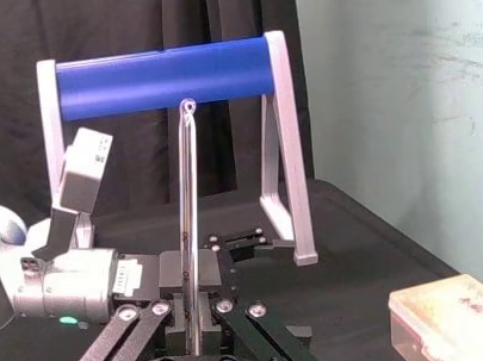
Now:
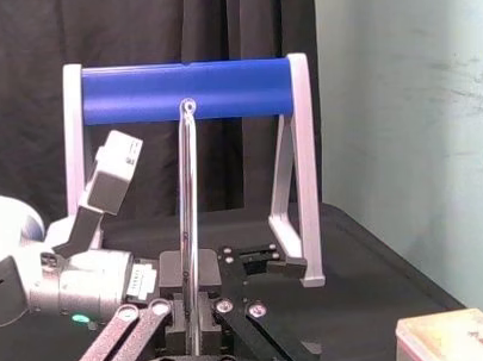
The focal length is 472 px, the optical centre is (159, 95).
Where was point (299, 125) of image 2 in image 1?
[281, 103]
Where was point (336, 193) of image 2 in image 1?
[328, 167]
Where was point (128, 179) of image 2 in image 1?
[98, 177]
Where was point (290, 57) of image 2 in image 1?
[267, 36]
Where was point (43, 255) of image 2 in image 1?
[23, 260]
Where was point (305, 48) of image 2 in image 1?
[286, 24]
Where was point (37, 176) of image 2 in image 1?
[28, 174]
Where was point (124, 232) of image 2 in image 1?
[116, 225]
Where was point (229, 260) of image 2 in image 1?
[215, 248]
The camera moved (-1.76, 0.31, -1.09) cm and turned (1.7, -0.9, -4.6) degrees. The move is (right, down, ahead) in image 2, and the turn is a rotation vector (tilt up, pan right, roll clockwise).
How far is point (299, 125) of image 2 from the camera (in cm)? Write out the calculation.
In image 1: (281, 103)
Lens distortion: small
With the camera's turn undone = (281, 103) rotated by (-1.7, 0.9, 4.6) degrees = (287, 127)
Shift in x = 287 - 299 = -12 px
Pixels from centre = 287 - 159 = 128 px
Depth = (focal length × move right - pixels from centre × move ahead) / shift = (472 × (-1.76) - 128 × (-1.09)) / (-12) = (-830.72 - (-139.52)) / (-12) = -691.2 / (-12) = 57.6 cm
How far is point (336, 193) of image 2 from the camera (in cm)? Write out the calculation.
In image 1: (328, 167)
Lens distortion: small
With the camera's turn undone = (328, 167) rotated by (-1.7, 0.9, 4.6) degrees = (330, 196)
Shift in x = 330 - 336 = -6 px, too small to triangulate
Estimated depth ≈ 133.5 cm
